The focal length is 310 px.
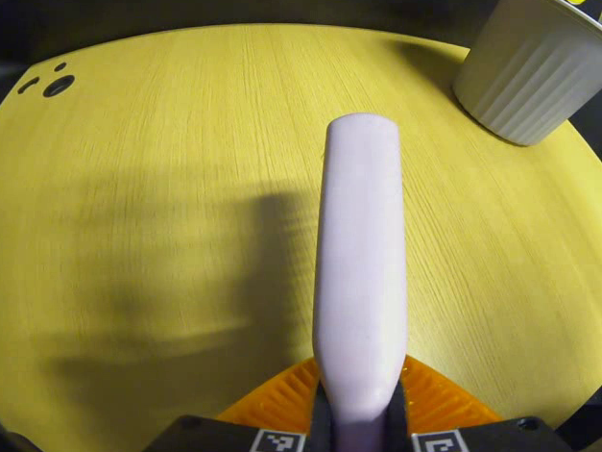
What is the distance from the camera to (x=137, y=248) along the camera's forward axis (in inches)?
7.43

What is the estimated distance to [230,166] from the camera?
22.9 centimetres

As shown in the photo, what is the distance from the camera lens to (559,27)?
15.8cm

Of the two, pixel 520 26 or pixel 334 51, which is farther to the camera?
pixel 334 51

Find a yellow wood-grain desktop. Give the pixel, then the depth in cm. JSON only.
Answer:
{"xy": [145, 201], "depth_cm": 20.5}

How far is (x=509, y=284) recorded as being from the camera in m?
0.218

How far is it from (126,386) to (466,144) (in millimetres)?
393

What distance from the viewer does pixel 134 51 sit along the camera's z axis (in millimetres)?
283

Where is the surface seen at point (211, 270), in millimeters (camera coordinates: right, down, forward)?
(-58, 33, 192)

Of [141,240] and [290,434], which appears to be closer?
[290,434]

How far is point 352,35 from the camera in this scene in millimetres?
363

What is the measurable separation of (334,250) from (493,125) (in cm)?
33.1

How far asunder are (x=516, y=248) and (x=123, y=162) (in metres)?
0.359

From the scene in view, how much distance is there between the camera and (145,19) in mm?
273

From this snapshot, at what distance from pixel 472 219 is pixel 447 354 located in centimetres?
13.8

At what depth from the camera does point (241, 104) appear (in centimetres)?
26.2

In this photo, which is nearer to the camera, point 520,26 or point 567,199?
point 520,26

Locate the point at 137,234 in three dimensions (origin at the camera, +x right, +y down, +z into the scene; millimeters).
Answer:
(-115, 7, 193)
